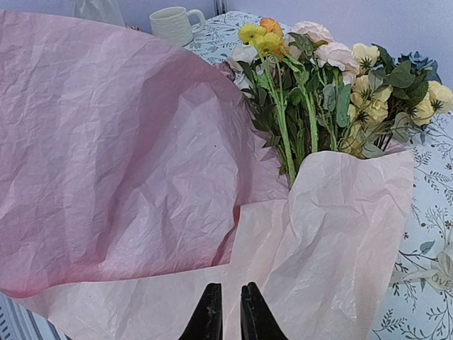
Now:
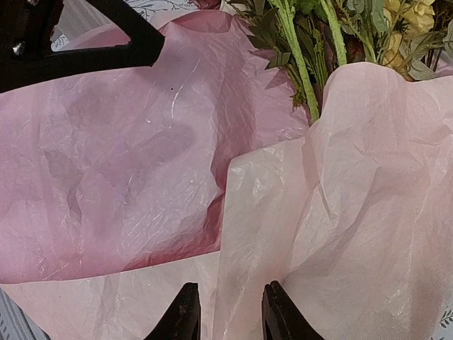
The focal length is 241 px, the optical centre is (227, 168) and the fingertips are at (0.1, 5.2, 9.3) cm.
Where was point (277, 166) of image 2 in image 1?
[270, 214]
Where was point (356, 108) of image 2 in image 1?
[315, 179]
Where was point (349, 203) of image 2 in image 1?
[307, 232]
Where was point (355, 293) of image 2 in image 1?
[315, 291]
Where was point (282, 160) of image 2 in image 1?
[273, 211]
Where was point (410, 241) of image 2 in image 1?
[353, 262]
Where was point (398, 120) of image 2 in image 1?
[346, 186]
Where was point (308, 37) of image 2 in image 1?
[294, 124]
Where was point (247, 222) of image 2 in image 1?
[248, 247]
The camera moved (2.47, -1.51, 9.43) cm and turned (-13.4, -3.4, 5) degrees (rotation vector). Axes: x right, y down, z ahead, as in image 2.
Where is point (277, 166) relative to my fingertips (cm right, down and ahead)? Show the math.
In image 1: (270, 214)
Lens distortion: too large to triangulate
Depth ≈ 16.2 cm
Right of the camera = (x − centre x) × depth / focal length = (277 − 227) × 16.2 / 241 = 3.4 cm
Down from the camera = (y − centre y) × depth / focal length = (166 − 168) × 16.2 / 241 = -0.1 cm
Offset = (right, down, depth) − fingertips = (3.4, -0.1, 16.2) − (0.1, 5.2, 9.3) = (3.3, -5.3, 6.9) cm
Is that point where the fingertips would close? no
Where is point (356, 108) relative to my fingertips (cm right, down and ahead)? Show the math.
In image 1: (315, 179)
Lens distortion: too large to triangulate
Depth ≈ 12.2 cm
Right of the camera ≈ 7.4 cm
Down from the camera ≈ -3.5 cm
Offset = (right, down, depth) − fingertips = (7.4, -3.5, 12.2) − (0.1, 5.2, 9.3) = (7.3, -8.7, 2.9) cm
Is that point where the fingertips would close? no
